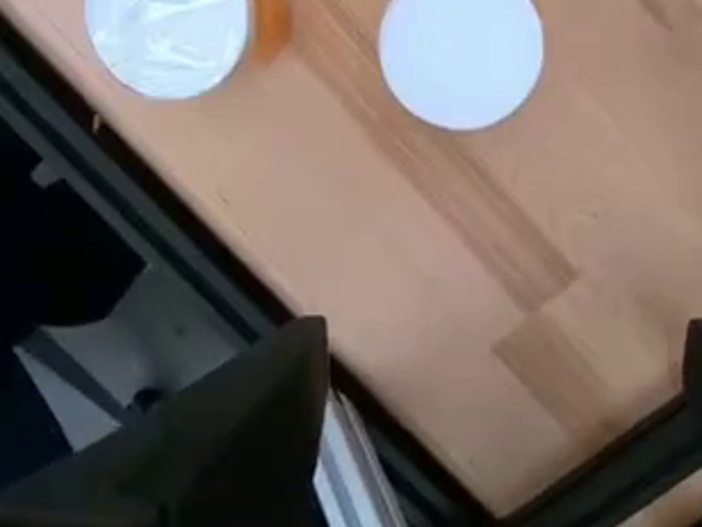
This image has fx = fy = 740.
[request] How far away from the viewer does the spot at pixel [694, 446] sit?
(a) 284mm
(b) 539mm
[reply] (a) 284mm
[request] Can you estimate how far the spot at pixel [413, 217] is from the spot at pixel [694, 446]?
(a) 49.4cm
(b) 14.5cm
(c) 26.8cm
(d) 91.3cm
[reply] (b) 14.5cm
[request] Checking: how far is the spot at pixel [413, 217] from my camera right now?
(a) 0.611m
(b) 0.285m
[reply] (b) 0.285m
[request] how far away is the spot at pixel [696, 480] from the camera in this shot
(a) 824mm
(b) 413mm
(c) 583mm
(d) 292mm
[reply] (d) 292mm
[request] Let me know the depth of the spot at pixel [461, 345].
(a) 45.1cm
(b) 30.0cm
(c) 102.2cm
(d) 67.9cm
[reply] (b) 30.0cm
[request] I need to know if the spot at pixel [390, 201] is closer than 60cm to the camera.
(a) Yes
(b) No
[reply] (a) Yes
